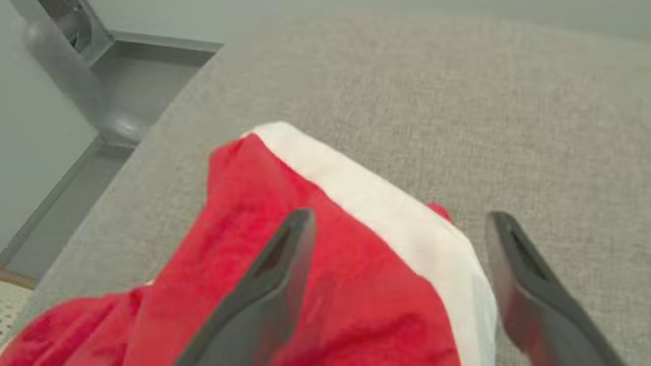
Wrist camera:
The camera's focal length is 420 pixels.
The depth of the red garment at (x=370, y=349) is 11.5 cm.
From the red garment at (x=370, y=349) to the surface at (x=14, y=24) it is 58.5 cm.
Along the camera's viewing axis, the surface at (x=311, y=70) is 26.9 cm out.
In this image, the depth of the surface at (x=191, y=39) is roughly 76.2 cm.
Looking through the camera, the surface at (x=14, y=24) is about 51.4 cm away.
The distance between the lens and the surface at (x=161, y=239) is 21.3 cm.
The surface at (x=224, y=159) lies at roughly 18.2 cm from the camera.
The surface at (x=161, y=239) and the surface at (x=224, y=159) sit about 6.1 cm from each other.
